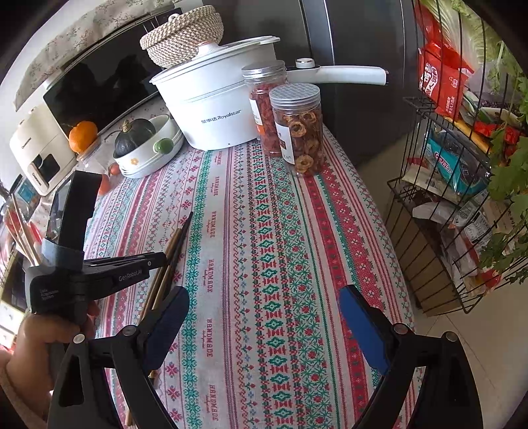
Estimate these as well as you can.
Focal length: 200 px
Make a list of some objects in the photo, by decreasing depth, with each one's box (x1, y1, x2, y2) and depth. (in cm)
white bowl: [121, 132, 185, 179], 34.2 cm
white bowl: [114, 114, 180, 172], 32.3 cm
dark green pumpkin: [114, 118, 156, 158], 30.6 cm
white electric pot: [151, 36, 280, 150], 23.7 cm
clear plastic jar: [242, 60, 287, 156], 19.7 cm
clear plastic jar: [270, 83, 324, 176], 18.6 cm

